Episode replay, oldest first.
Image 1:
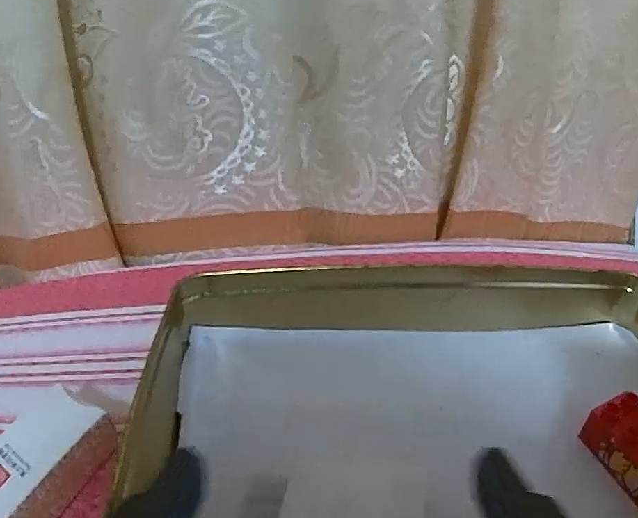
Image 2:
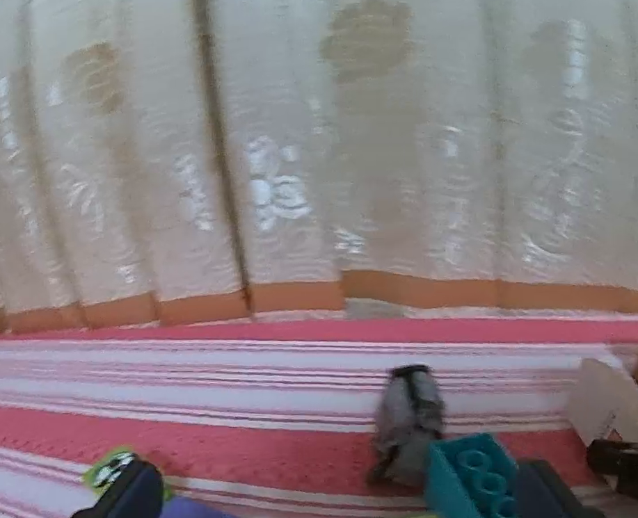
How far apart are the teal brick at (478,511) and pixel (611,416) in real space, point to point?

0.115 meters.

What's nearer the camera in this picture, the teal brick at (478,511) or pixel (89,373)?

The teal brick at (478,511).

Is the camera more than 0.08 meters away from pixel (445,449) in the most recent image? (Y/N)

Y.

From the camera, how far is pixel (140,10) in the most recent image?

0.303 meters.

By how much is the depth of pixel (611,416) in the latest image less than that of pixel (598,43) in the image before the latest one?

0.088 meters.

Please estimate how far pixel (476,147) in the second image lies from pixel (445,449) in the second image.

0.265 meters.

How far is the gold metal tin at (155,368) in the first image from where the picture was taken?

0.156 meters.

